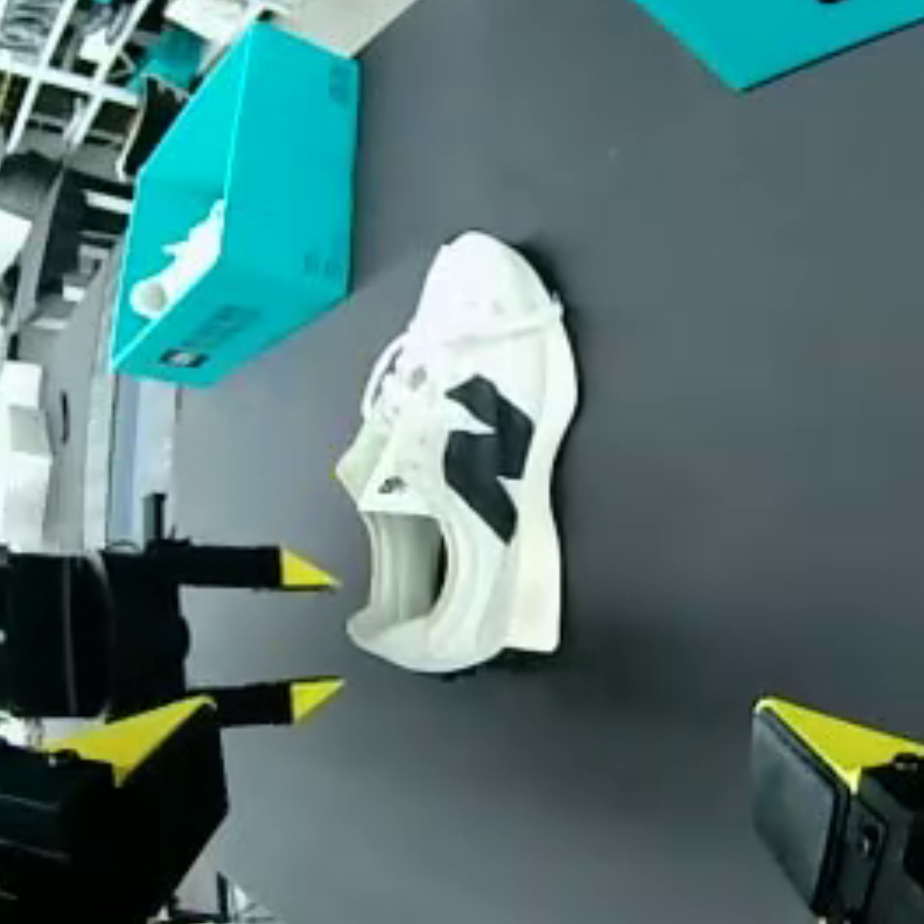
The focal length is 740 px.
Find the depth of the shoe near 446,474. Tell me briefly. The camera sees the shoe near 446,474 at a depth of 41.8 cm.
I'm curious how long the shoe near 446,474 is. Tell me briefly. End to end, the shoe near 446,474 spans about 28.2 cm.
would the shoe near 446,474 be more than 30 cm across no
